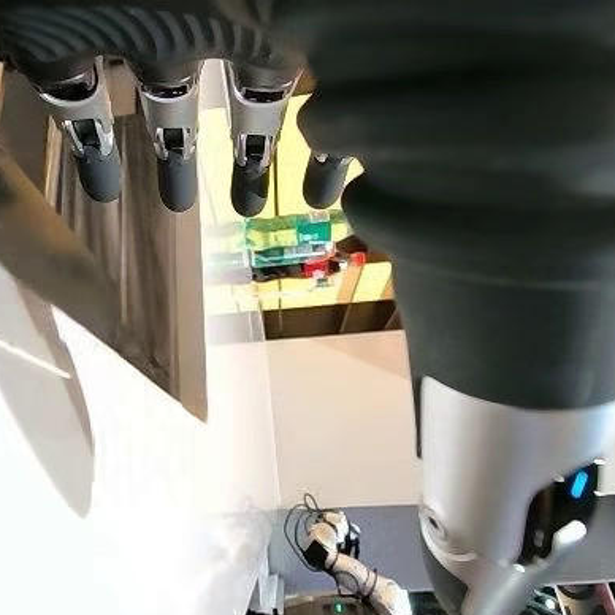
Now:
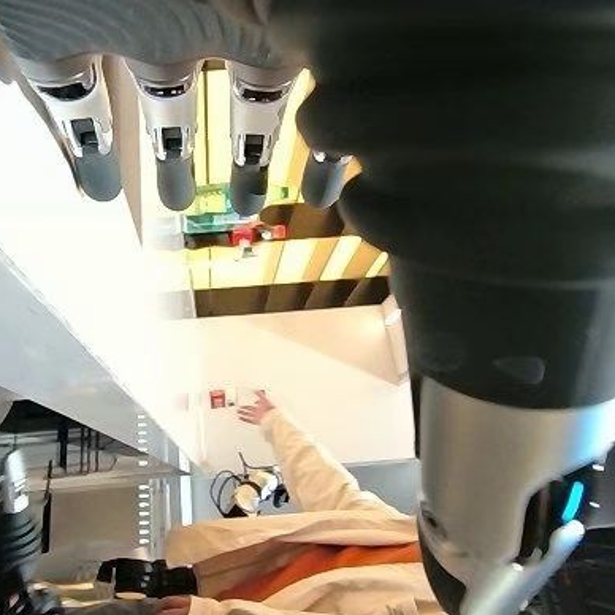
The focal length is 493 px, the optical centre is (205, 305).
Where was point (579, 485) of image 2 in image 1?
on the gripper
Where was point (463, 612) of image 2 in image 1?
on the gripper
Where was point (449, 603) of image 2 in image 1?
on the gripper
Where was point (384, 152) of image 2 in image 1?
on the gripper
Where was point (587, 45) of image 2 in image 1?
on the gripper
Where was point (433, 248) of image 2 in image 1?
on the gripper
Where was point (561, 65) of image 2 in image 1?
on the gripper
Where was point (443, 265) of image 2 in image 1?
on the gripper
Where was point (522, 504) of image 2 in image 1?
on the gripper
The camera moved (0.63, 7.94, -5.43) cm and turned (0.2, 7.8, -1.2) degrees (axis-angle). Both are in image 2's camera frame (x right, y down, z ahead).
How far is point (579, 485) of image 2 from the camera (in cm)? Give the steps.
In image 1: it moves with the camera, so can't triangulate
Depth by eye ≈ 8.1 cm
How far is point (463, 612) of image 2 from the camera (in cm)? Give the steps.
In image 1: it moves with the camera, so can't triangulate
Depth by eye ≈ 11.8 cm
